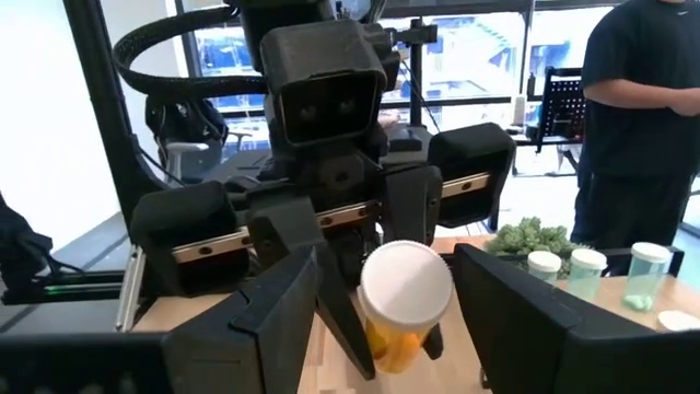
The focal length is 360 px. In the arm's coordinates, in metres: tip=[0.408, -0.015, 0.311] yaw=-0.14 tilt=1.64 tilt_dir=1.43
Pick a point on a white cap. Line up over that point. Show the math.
White cap: at (405, 294)
Where the gripper would land: (391, 257)
Gap right in the image ≈ 0.003 m
Gap up in the image ≈ -0.009 m
Image right, in the arm's axes = (cos(yaw), sin(yaw)) = (cos(-0.14), sin(-0.14)) = (0.990, -0.140)
Image up, in the arm's axes = (-sin(yaw), cos(yaw)) = (0.140, 0.990)
Move = gap right * image right + gap up * image up = 0.003 * (0.990, -0.140) + (-0.009) * (0.140, 0.990) = (0.002, -0.009) m
New position = tip + move = (0.408, -0.015) + (0.002, -0.009) = (0.410, -0.024) m
Length of the move = sqrt(0.002^2 + (-0.009)^2) = 0.009 m
Lined up before moving (within 0.02 m)? 0.009 < 0.02, so yes
